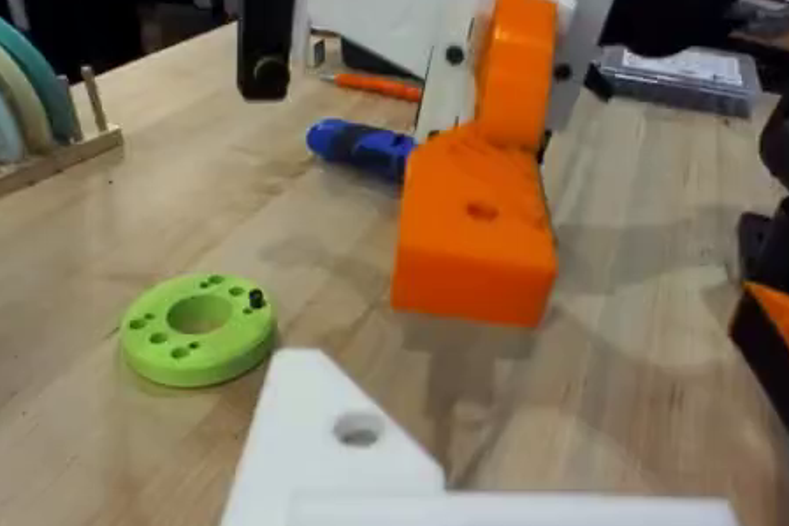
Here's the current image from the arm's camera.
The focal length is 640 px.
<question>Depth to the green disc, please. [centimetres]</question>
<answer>40.3 centimeters</answer>
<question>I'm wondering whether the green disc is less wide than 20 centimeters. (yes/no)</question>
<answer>Yes</answer>
